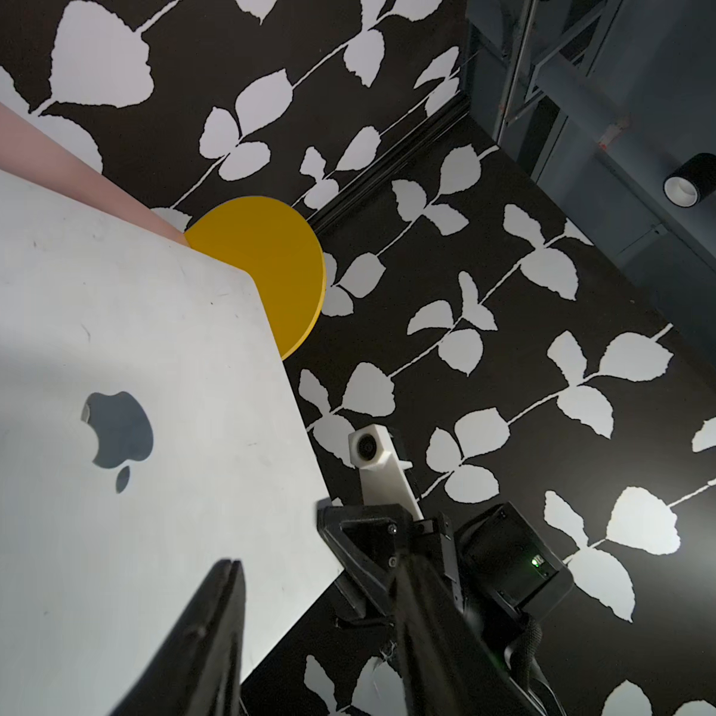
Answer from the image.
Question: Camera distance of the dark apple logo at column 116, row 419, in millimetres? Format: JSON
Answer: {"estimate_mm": 186}

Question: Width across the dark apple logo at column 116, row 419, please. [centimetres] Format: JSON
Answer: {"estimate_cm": 2.5}

